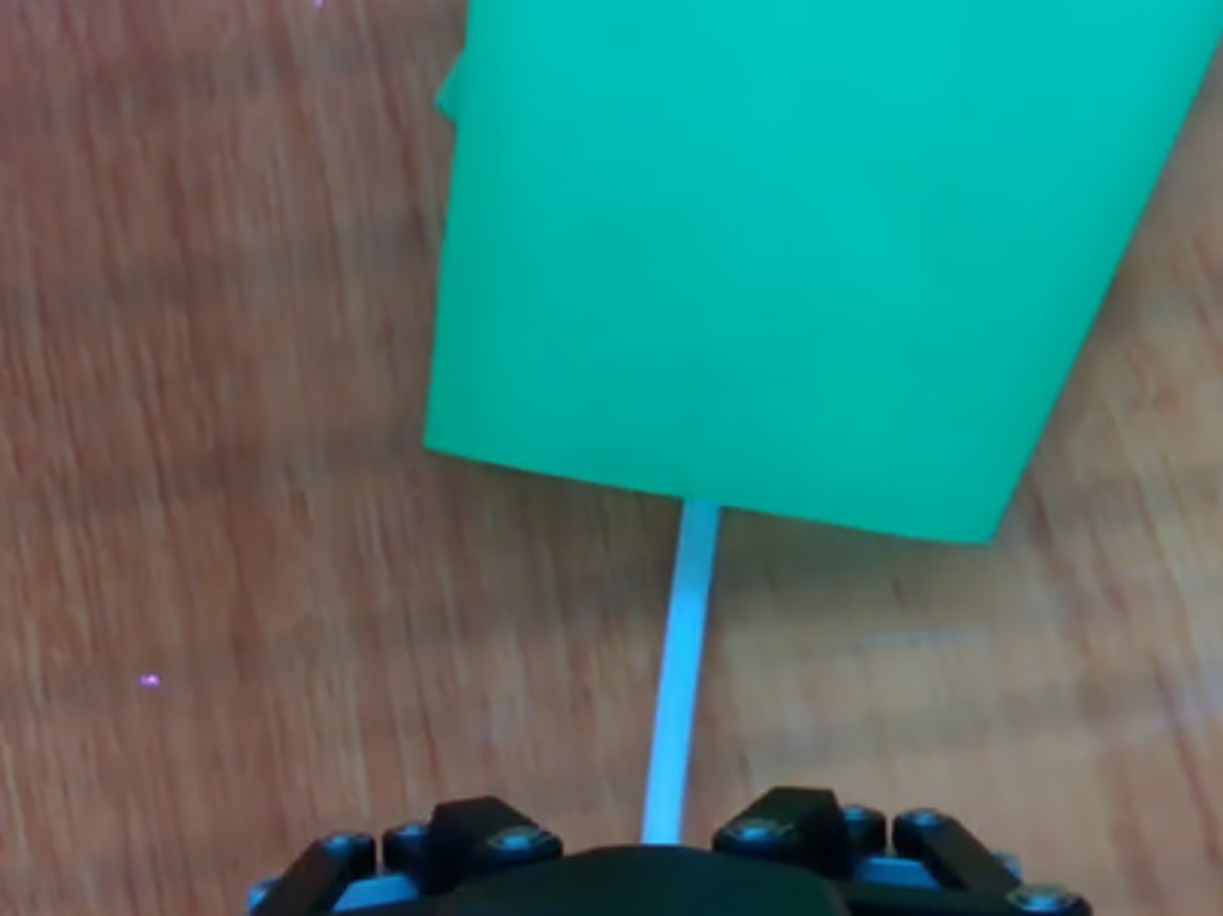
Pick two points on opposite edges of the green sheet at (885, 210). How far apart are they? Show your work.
True size ≈ 13.0 cm
Edges: (454, 186), (1133, 224)
Size in pixels = √((1133 - 454)² + (224 - 186)²) = 680 px
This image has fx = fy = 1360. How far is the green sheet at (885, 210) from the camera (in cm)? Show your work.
Depth = focal length × true size / size in pixels = 1360 × 13.0 / 680 = 26.0 cm
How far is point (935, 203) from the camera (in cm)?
25.7
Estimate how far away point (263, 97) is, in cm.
28.1
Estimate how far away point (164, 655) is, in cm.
28.9
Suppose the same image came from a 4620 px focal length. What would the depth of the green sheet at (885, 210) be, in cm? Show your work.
Depth = focal length × true size / size in pixels = 4620 × 13.0 / 680 = 88.3 cm
